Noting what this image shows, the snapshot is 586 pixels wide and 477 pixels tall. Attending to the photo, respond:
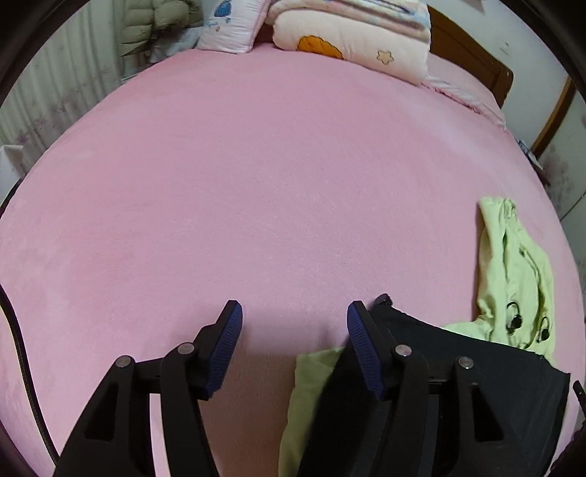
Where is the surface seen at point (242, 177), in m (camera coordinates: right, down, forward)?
(-0.058, -0.084, 0.256)

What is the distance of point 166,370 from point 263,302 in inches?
5.02

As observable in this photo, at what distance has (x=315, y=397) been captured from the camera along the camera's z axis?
13.8 cm

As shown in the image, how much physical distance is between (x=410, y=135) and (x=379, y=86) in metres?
0.286

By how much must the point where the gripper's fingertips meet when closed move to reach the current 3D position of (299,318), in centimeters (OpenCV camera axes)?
(0.7, 2.5, 5.4)

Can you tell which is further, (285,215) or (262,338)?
(285,215)

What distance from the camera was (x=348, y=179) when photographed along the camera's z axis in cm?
27.3

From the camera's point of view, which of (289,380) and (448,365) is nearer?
(448,365)

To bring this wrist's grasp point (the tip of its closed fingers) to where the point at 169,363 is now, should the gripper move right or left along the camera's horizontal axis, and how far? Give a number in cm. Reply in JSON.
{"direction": "left", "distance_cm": 4.4}

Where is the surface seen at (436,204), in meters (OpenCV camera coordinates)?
(0.213, -0.063, 0.275)

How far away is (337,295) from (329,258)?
0.123ft

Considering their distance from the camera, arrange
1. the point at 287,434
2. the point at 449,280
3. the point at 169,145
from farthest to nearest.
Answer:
the point at 169,145
the point at 449,280
the point at 287,434

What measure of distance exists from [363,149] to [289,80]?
30.4 centimetres

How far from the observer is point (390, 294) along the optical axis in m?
0.203

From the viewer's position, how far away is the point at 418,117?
42.6cm

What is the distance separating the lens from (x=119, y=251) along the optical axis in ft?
0.636

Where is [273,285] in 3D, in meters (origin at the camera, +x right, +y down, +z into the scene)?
(-0.016, 0.033, 0.198)

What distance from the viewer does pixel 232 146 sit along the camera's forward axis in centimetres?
28.4

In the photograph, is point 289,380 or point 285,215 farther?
point 285,215

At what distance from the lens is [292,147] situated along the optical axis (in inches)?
11.54

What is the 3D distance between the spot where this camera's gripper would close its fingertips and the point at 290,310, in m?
0.060

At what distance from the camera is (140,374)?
2.52 inches

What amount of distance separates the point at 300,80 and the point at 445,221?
1.491 feet

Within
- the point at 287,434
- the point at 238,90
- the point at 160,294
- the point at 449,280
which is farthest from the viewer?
the point at 238,90

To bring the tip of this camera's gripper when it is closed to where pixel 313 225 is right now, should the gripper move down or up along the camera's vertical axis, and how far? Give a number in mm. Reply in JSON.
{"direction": "up", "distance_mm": 58}

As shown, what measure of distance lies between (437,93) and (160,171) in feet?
3.576

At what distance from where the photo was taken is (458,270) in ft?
0.735
